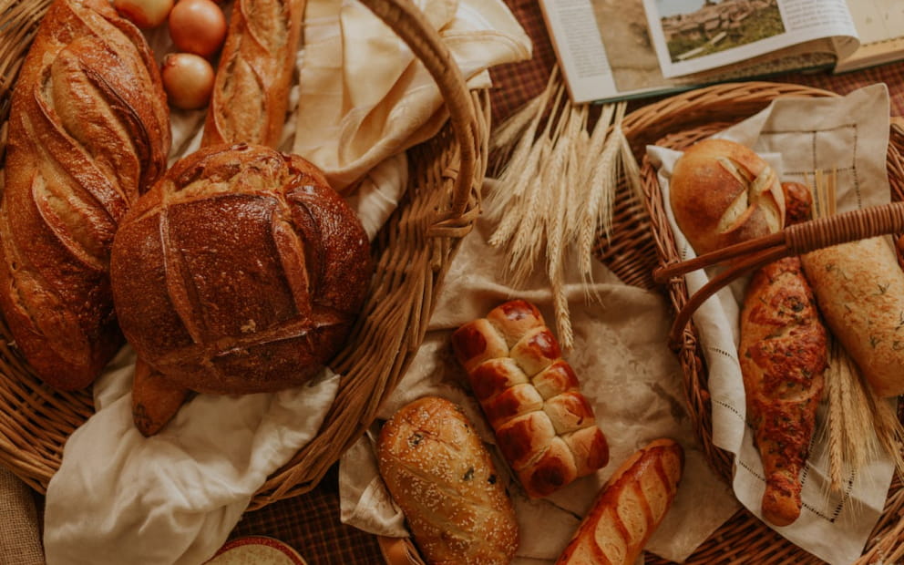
How much is the width of the round sourdough loaf at (240,271)?
=> 22.2 centimeters
width of the loaf of bread at (782,379)?
=> 7.5 centimeters
Please, the length of the braided bread roll at (530,398)?
=> 18.0 centimeters
22 centimeters of clearance, enough for the braided bread roll at (530,398)? Answer yes or no.
=> yes
